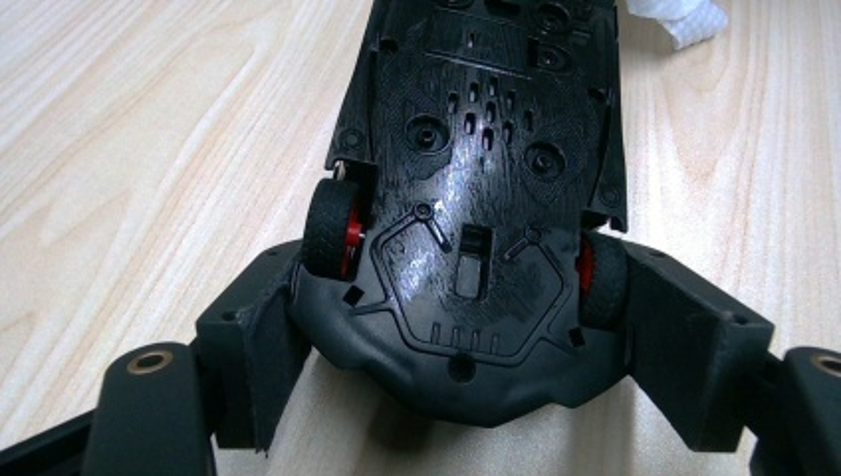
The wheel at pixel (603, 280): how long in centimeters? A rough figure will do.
2cm
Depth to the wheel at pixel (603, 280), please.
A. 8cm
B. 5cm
A
